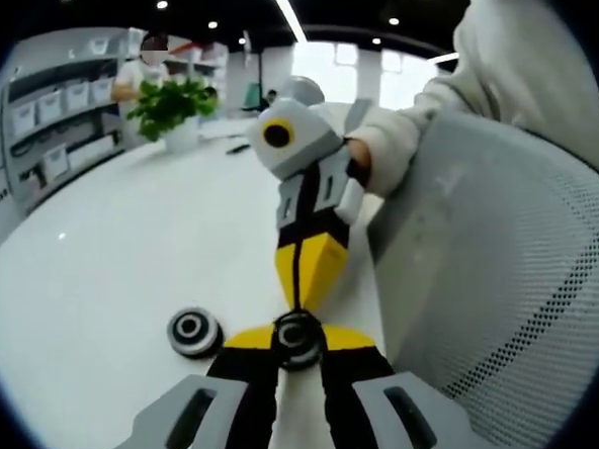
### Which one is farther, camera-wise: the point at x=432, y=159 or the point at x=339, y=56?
the point at x=339, y=56

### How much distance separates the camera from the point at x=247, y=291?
19.1 cm

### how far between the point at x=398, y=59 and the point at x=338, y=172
577.4 cm

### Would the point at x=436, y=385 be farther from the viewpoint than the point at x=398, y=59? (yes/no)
no

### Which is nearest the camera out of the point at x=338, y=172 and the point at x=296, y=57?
the point at x=338, y=172

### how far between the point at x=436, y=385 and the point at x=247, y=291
18.3 cm

